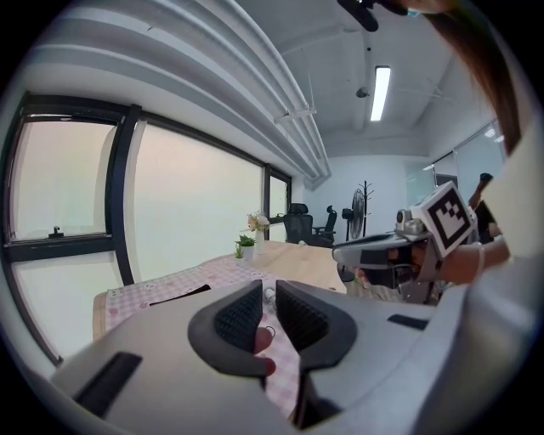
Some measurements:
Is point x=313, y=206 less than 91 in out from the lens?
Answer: no
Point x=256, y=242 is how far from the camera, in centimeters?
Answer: 86.0 cm, roughly.
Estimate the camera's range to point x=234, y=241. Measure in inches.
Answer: About 58.1 in.
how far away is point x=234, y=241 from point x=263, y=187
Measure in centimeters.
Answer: The distance is about 91.8 cm.
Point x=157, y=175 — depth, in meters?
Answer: 0.742 m from the camera.
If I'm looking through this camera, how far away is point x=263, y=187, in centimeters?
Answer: Roughly 189.8 cm.
